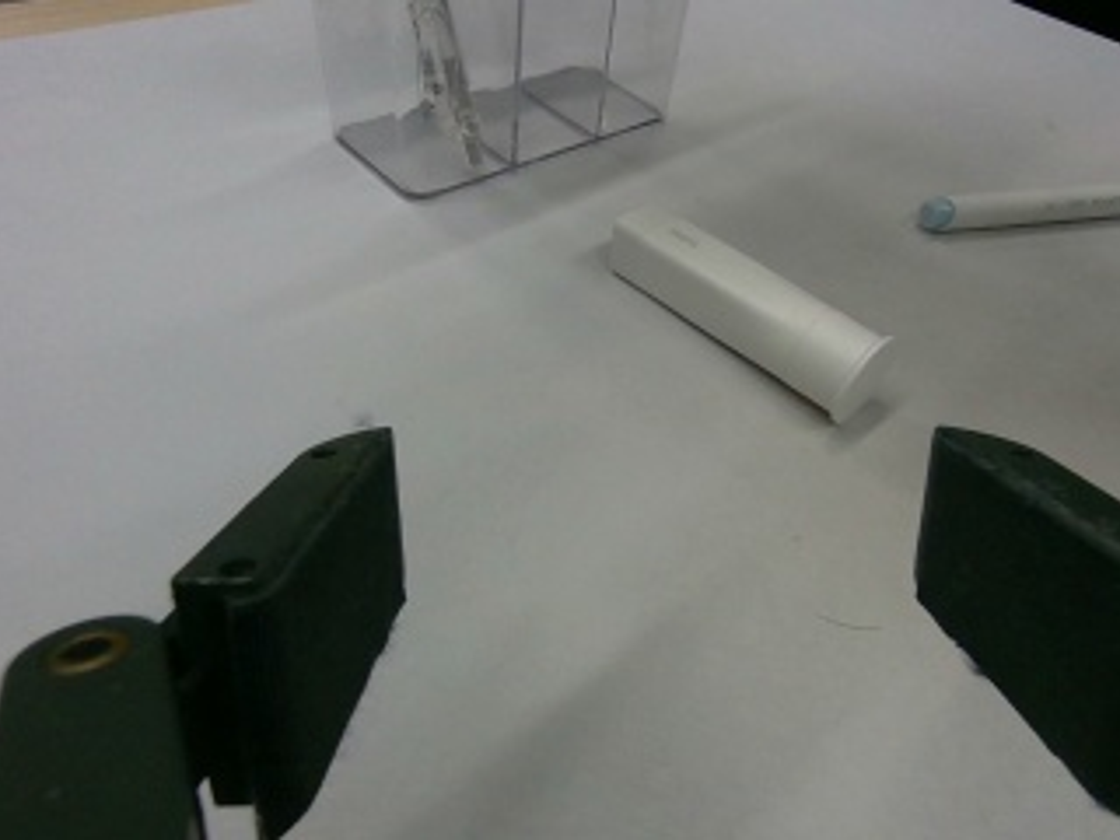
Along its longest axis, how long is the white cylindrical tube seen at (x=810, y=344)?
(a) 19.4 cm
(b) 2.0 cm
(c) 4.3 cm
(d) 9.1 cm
d

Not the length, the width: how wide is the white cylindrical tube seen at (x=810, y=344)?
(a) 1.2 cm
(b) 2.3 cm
b

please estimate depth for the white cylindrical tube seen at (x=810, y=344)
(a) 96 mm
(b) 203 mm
b

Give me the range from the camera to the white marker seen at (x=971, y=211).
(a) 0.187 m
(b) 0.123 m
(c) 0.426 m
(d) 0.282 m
d

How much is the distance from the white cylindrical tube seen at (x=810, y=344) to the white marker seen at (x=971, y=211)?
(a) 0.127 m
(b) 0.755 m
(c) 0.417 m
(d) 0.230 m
a

